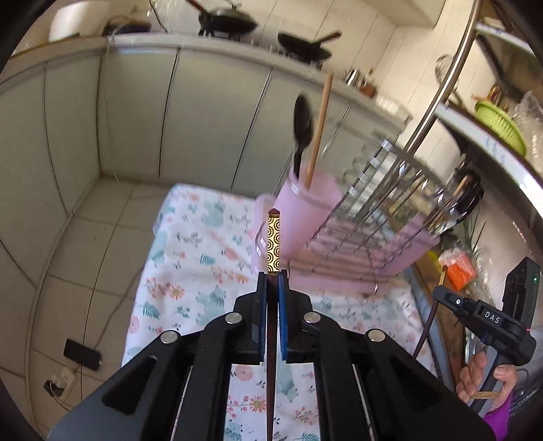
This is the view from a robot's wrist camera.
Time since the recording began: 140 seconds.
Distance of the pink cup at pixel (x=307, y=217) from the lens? Approximately 21.8 cm.
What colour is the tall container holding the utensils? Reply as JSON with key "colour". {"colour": "pink"}
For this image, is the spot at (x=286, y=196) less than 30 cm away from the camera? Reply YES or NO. YES.
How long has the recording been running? 140 seconds
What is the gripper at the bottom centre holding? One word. Chopstick
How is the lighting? The scene is evenly and brightly lit.
